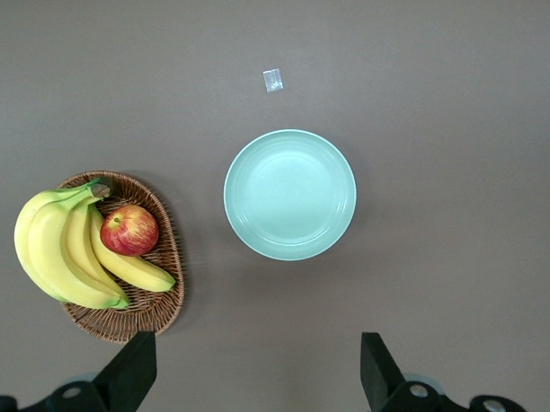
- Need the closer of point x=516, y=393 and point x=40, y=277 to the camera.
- Point x=40, y=277.
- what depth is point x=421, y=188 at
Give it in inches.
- 21.0 in.
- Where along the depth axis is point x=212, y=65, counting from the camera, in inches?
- 20.0 in.
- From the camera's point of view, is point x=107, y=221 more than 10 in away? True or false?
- True.
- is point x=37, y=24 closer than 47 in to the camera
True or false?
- True.
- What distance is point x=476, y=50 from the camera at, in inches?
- 19.5 in.
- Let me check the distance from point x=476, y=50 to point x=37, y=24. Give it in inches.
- 25.0 in.
